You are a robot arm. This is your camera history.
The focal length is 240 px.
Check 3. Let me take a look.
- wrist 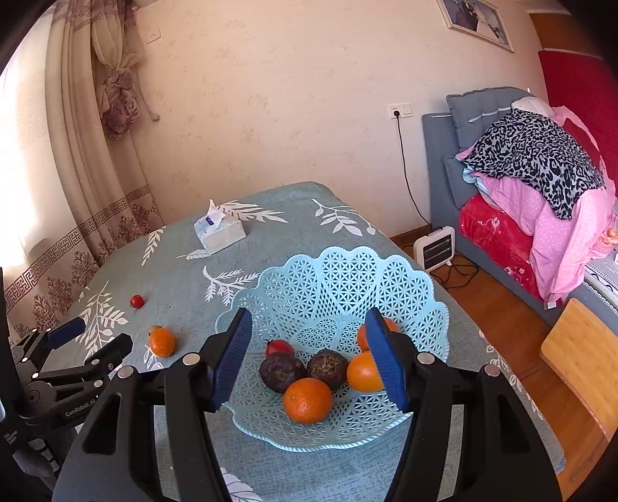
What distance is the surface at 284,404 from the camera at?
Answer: 15.7 cm
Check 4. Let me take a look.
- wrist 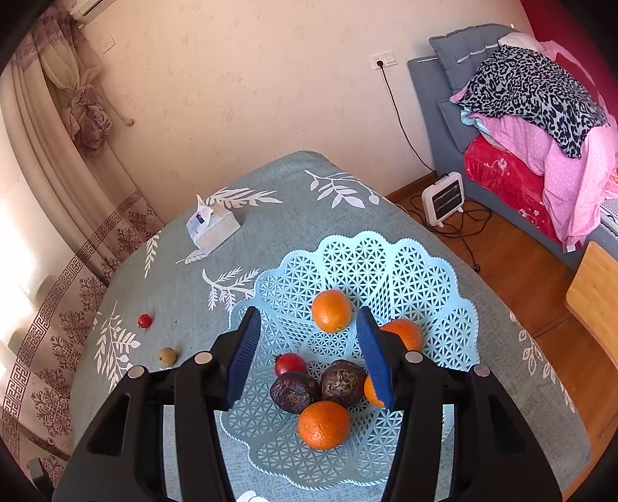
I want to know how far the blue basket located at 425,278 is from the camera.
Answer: 17.7 cm
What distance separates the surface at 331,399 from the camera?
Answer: 15.7 cm
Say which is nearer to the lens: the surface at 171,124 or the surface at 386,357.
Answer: the surface at 386,357
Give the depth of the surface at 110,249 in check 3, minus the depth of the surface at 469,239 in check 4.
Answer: -36.0 cm
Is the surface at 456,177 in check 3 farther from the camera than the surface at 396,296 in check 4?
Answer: yes
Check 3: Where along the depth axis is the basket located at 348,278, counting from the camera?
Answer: 27.2 cm
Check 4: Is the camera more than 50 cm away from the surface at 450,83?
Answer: yes
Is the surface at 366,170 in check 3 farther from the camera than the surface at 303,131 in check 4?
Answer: yes
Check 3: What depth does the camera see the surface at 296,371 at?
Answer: 18.7 cm
